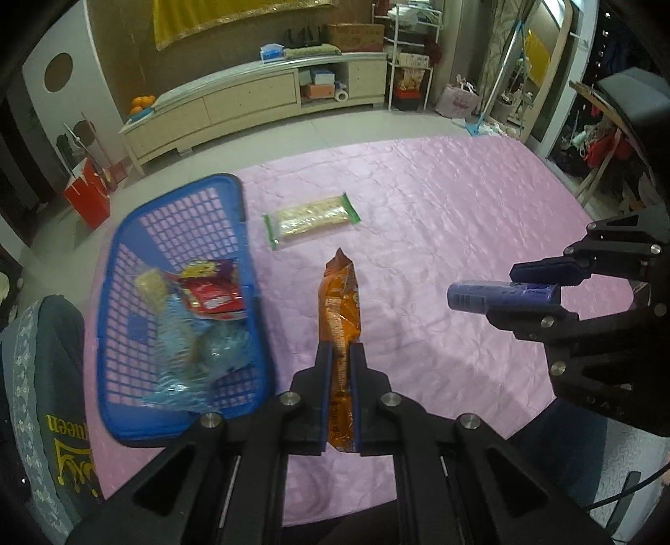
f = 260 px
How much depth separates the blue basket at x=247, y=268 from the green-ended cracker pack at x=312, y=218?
173 millimetres

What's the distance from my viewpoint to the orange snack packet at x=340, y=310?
119 millimetres

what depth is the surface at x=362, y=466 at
218 millimetres

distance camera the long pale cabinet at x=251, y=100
1156 millimetres

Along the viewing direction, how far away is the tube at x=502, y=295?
129 millimetres

